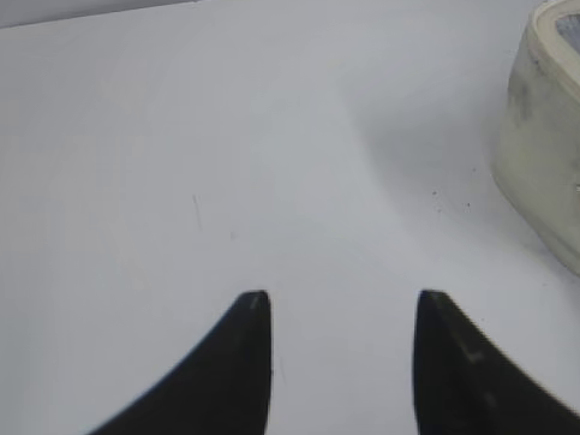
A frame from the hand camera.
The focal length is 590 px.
Query: More than 30 centimeters between the camera and the spot at pixel 124,10?
Result: Yes
Query: Which has more distance from the camera: the spot at pixel 494,200 or the spot at pixel 34,91?
Result: The spot at pixel 34,91
Query: Tell me the distance from the camera to the spot at pixel 54,177. Give it in centimetres.
Result: 52.2 centimeters
Query: which one is more distant the spot at pixel 219,392 or the spot at pixel 303,109
Result: The spot at pixel 303,109
Query: Estimate how far from the lens the spot at pixel 484,43 is. Give it in centimetres.
Result: 59.3 centimeters
Query: Estimate how far the spot at pixel 34,91 lies from the spot at pixel 494,200 in the physical scene. Give it in centimetres.
Result: 45.6 centimeters
Query: What's the as-the-crow-flies distance from the spot at pixel 54,177 to the spot at pixel 124,10 in centimetres?
Result: 29.2 centimeters
